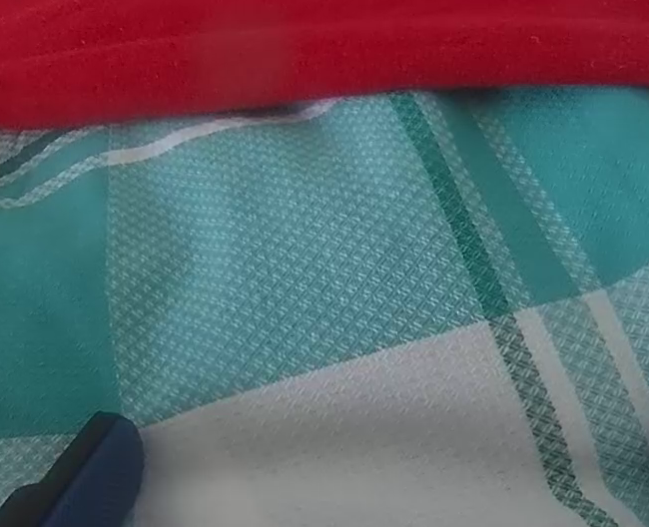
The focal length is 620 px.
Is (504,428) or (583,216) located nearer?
(504,428)

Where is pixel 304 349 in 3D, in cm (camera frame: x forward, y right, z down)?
(10.5, -0.4, 1.5)

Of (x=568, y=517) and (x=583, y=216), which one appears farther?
(x=583, y=216)

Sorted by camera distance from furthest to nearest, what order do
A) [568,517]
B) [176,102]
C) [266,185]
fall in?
[176,102] > [266,185] > [568,517]

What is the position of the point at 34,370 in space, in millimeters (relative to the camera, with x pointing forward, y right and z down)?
(109, -57, 21)

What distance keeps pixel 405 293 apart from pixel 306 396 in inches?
1.02

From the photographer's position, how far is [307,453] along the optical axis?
93mm

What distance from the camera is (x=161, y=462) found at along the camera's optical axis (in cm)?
9.7

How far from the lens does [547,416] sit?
91 millimetres

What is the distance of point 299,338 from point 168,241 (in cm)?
4.0

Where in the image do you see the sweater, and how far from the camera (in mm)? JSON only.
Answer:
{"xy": [391, 7], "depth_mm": 159}

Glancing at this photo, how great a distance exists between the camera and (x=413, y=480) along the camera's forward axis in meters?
0.087

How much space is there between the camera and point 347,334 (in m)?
0.105

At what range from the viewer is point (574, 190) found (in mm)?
118

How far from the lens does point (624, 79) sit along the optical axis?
135 mm

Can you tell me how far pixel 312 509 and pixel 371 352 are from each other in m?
0.029

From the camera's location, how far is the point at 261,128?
0.147m
